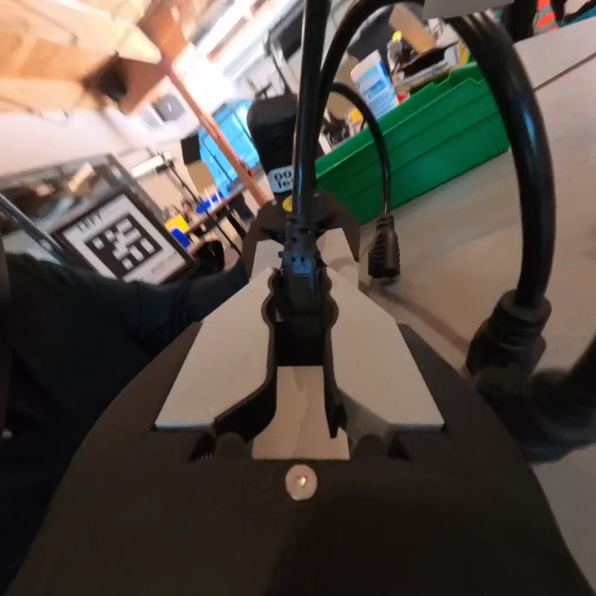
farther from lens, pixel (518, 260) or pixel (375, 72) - pixel (375, 72)
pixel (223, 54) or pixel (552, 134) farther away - pixel (223, 54)
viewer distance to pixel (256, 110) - 19.3 centimeters
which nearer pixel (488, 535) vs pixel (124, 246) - pixel (488, 535)
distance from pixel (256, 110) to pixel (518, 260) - 22.5 centimeters
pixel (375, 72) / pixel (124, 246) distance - 85.7 centimeters
